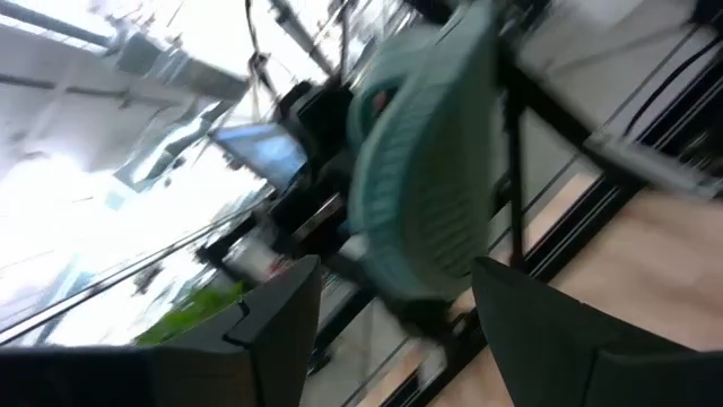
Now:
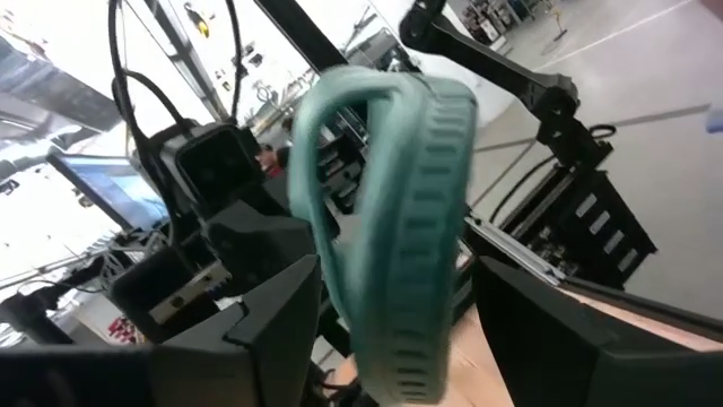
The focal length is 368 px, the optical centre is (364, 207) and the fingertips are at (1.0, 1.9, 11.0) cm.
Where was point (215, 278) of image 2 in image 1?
[334, 207]
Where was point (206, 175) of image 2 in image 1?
[322, 127]
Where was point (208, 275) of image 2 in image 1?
[330, 204]
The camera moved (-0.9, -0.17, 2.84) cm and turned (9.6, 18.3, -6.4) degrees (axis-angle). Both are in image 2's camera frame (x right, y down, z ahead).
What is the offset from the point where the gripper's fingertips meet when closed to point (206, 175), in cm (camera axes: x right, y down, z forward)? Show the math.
Same point in image 1: (322, 127)
Lens distortion: small
Corrected for the turn = (322, 127) rotated by (-9.6, -18.3, 6.4) degrees = (203, 175)
Disparity in x = 203 - 206 = -3 px, too small to triangulate
Estimated depth ≈ 24.8 cm
Right of the camera ≈ -10.8 cm
Down from the camera ≈ -2.1 cm
From the fingertips = (right, down, depth) - fingertips = (-10.8, -2.1, 24.8) - (1.0, 1.9, 11.0) = (-11.8, -4.0, 13.8) cm
If I closed now, would that point be between the fingertips? no
